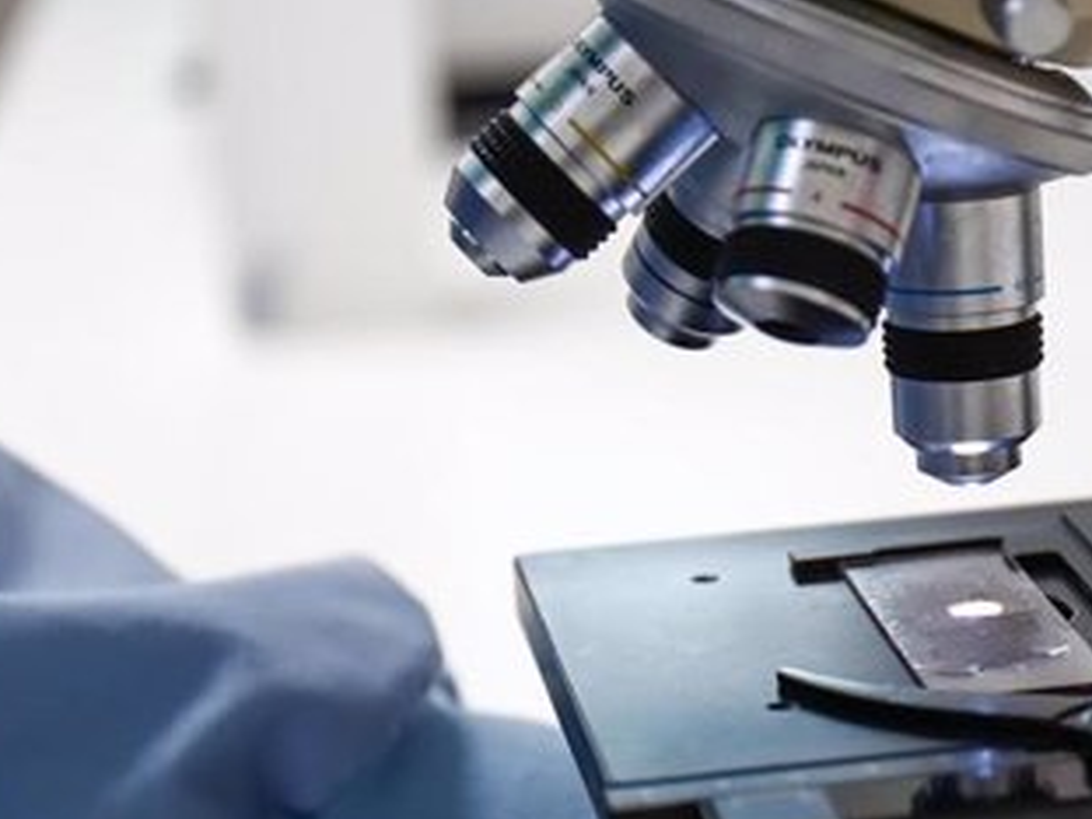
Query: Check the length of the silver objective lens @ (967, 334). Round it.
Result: ~4 cm.
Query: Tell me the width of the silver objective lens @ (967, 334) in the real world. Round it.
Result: ~2 cm.
